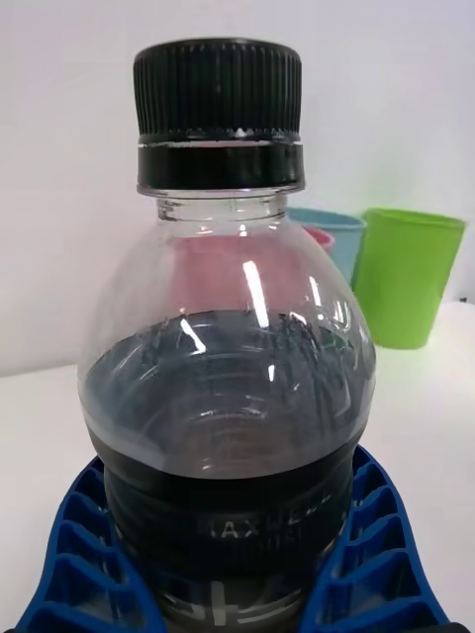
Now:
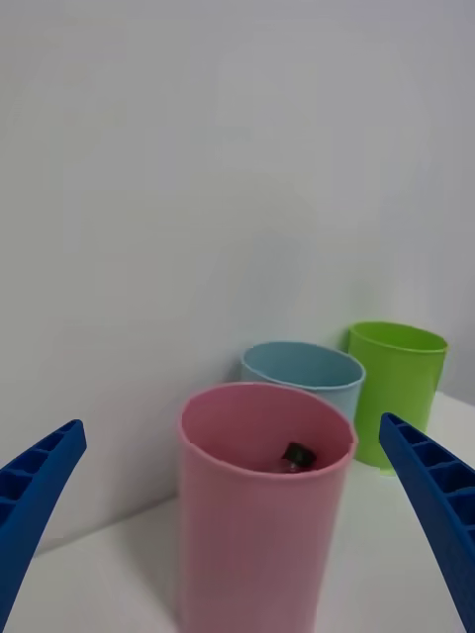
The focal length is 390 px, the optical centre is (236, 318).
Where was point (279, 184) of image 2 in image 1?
[294, 29]
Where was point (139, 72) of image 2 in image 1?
out of view
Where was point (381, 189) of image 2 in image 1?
[412, 50]
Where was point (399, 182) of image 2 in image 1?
[434, 44]
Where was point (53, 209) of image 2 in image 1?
[68, 23]
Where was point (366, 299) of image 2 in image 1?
[389, 177]
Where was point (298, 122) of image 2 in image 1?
out of view
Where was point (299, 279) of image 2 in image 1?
[314, 141]
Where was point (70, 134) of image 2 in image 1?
out of view
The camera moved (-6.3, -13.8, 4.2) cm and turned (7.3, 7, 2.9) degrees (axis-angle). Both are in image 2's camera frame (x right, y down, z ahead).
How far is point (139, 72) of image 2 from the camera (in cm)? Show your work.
In image 1: out of view, so can't triangulate
Depth ≈ 37.2 cm
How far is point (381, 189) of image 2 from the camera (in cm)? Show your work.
In image 1: (412, 50)
Lens distortion: small
Corrected for the turn = (412, 50) rotated by (-7.3, -7, -2.9) degrees = (336, 120)
Disparity in y = 120 - 189 = -69 px
Pixels from centre = 120 - 318 = -198 px
Depth = (focal length × move down - pixels from centre × move ahead) / disparity = (390 × (-13.8) - (-198) × 4.2) / (-69) = (-5382 - (-831.6)) / (-69) = -4550.4 / (-69) = 65.9 cm
